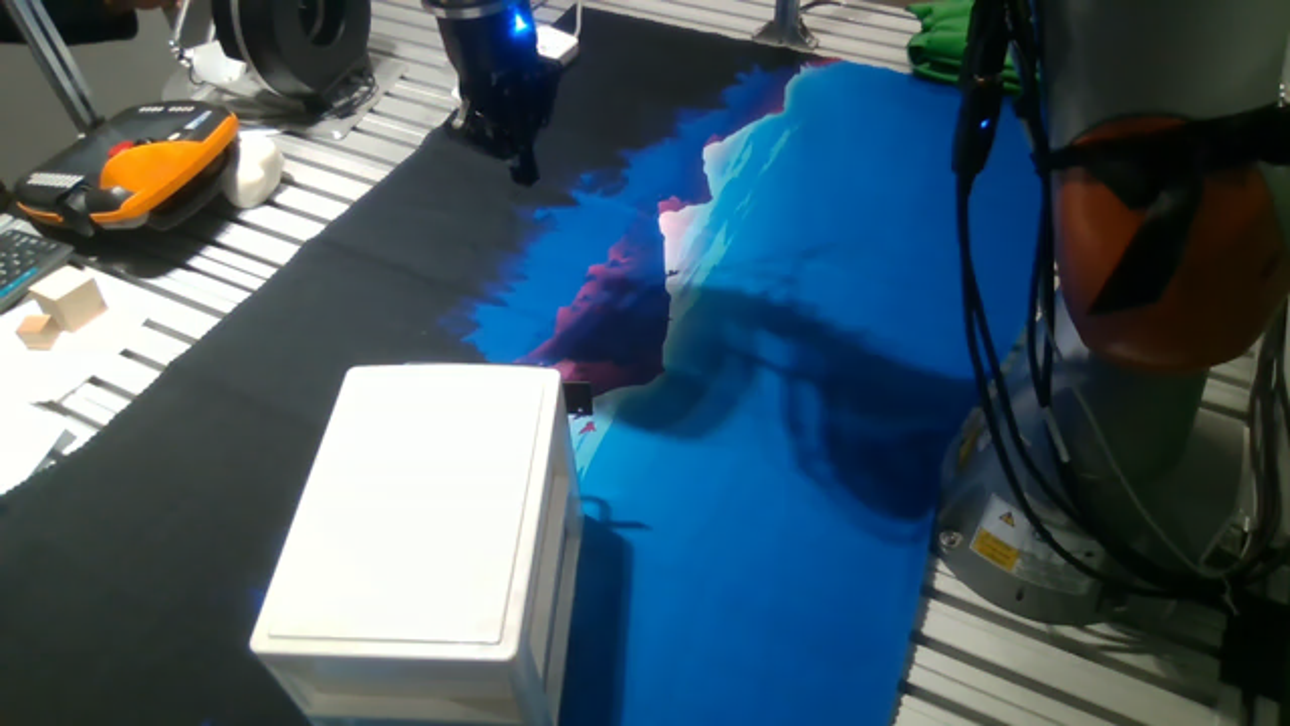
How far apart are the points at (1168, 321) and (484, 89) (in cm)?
51.2
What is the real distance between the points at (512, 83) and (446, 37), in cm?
6.8
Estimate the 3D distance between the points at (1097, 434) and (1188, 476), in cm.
7.0
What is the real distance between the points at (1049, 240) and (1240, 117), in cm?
11.8
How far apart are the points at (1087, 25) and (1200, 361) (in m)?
0.19
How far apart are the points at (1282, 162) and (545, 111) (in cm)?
54.5
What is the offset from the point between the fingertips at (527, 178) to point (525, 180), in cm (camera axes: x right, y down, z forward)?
0.0, 0.5, -1.4
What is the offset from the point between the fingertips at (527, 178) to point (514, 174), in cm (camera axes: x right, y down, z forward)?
-0.8, 0.1, -2.4
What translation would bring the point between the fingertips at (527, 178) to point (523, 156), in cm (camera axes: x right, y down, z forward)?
0.1, -1.3, -3.3
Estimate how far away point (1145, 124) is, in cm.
46.5
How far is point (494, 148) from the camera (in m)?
0.77
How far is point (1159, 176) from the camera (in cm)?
46.7
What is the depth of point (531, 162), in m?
0.82
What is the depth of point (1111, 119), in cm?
47.6
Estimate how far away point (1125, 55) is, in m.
0.46
